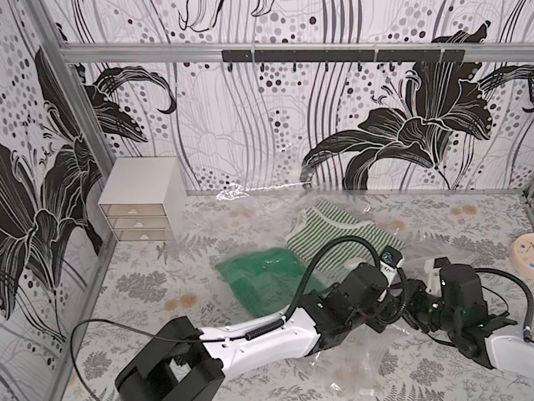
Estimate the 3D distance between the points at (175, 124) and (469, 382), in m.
0.912
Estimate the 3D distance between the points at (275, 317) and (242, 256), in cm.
51.3
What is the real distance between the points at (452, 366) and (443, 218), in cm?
42.0
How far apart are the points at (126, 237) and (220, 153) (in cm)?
33.1
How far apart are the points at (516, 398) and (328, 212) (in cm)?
61.1
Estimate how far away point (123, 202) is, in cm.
104.1
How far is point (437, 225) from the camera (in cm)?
115.6
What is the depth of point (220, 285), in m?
1.039
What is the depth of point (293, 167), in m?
1.212
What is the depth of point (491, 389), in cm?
87.7
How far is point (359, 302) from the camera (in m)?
0.665
